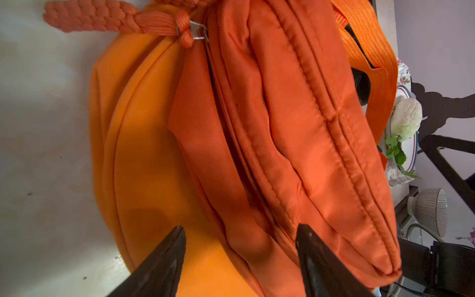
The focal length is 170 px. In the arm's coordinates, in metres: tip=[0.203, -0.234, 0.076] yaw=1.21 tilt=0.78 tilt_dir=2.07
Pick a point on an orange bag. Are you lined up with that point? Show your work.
Orange bag: at (268, 124)
Where the gripper would land if it went straight down: (239, 236)
Error right in the image ≈ 0.012 m
Error up in the image ≈ 0.060 m
Image right, in the arm's axes = (cos(yaw), sin(yaw)) = (cos(1.21), sin(1.21)) = (0.353, 0.936)
Image up, in the arm's axes = (-sin(yaw), cos(yaw)) = (-0.936, 0.353)
Move = error right * image right + error up * image up = 0.012 * (0.353, 0.936) + 0.060 * (-0.936, 0.353) = (-0.052, 0.032) m
Goal = tip + move = (0.203, -0.234) + (-0.052, 0.032) = (0.151, -0.202) m
Distance to move = sqrt((-0.052)^2 + 0.032^2) = 0.061 m
Lined up (within 0.02 m)? 0.061 >= 0.02, so no
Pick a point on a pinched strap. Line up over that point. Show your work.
Pinched strap: at (114, 15)
Where the gripper would land if it went straight down: (239, 236)
Error right in the image ≈ -0.065 m
Error up in the image ≈ 0.113 m
Image right, in the arm's axes = (cos(yaw), sin(yaw)) = (cos(1.21), sin(1.21)) = (0.353, 0.936)
Image up, in the arm's axes = (-sin(yaw), cos(yaw)) = (-0.936, 0.353)
Move = error right * image right + error up * image up = -0.065 * (0.353, 0.936) + 0.113 * (-0.936, 0.353) = (-0.129, -0.021) m
Goal = tip + move = (0.203, -0.234) + (-0.129, -0.021) = (0.074, -0.255) m
Distance to move = sqrt((-0.129)^2 + (-0.021)^2) = 0.131 m
Lined up before the move (within 0.02 m)? 0.131 >= 0.02, so no
